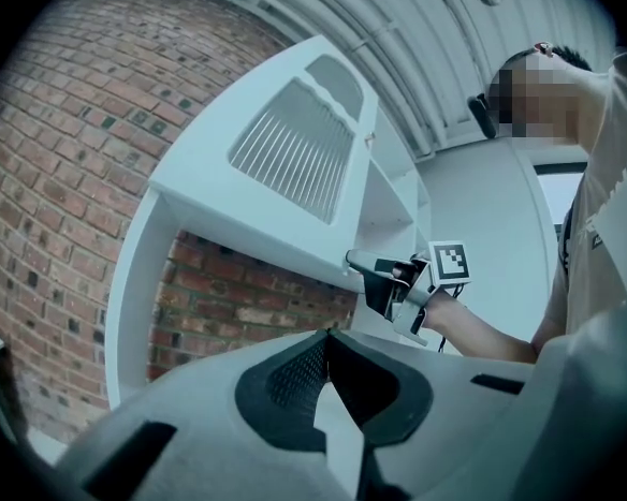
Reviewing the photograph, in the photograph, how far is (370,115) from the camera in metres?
0.374

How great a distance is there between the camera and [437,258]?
0.200 metres

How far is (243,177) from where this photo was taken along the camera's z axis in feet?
0.553

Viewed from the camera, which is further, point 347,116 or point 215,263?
point 215,263

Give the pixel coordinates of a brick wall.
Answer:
[37,244]

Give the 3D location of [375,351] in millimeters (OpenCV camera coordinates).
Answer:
(32, 53, 73)

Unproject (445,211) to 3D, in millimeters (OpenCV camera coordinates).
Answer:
(1034, -307, 1050)

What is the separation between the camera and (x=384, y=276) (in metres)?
0.241

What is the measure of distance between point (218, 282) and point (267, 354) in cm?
43.0

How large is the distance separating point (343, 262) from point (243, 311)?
1.220 feet

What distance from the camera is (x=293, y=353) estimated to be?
0.075 meters

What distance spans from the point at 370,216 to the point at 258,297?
54.5 cm

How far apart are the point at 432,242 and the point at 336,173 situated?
20.1 cm

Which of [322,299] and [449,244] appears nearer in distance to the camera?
[449,244]

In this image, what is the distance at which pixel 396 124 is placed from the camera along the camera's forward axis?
0.975 metres

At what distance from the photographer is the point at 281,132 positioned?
209mm

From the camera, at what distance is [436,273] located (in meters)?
0.193

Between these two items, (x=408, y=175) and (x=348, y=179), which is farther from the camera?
(x=408, y=175)
